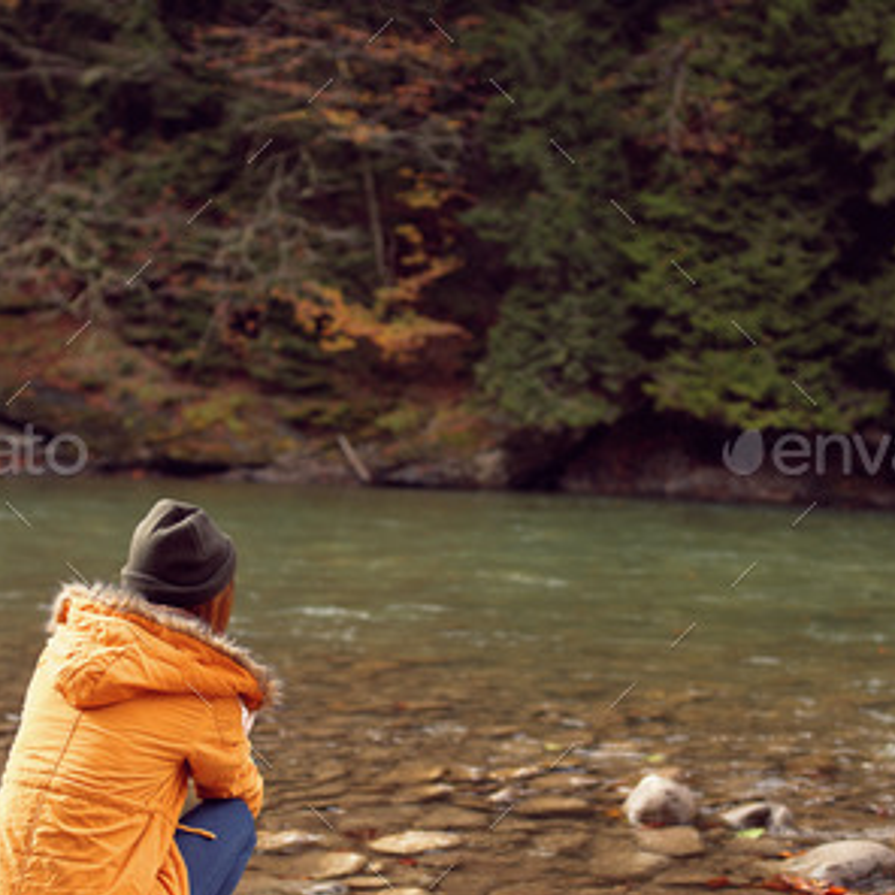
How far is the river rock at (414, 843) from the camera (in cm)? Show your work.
Edge pixels: (368, 843), (460, 843)
Physical size: about 29.3 cm
Size in pixels = 460 - 368 = 92 px
Focal length: about 1320 px
Depth = focal length * physical size / size in pixels = 1320 * 29.3 / 92 = 420.4 cm
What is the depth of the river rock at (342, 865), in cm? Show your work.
Edge pixels: (310, 866), (369, 864)
Physical size: about 17.8 cm
Size in pixels = sqrt((369 - 310)^2 + (866 - 864)^2) = 59 px
Depth = focal length * physical size / size in pixels = 1320 * 17.8 / 59 = 398.2 cm
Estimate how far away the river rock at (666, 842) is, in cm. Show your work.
Edge pixels: (639, 845), (704, 840)
Physical size: about 21.0 cm
Size in pixels = sqrt((704 - 639)^2 + (845 - 840)^2) = 65 px
Depth = focal length * physical size / size in pixels = 1320 * 21.0 / 65 = 426.5 cm
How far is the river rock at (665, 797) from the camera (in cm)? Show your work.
Edge pixels: (622, 806), (700, 806)
Physical size: about 26.2 cm
Size in pixels = 700 - 622 = 78 px
Depth = focal length * physical size / size in pixels = 1320 * 26.2 / 78 = 443.4 cm
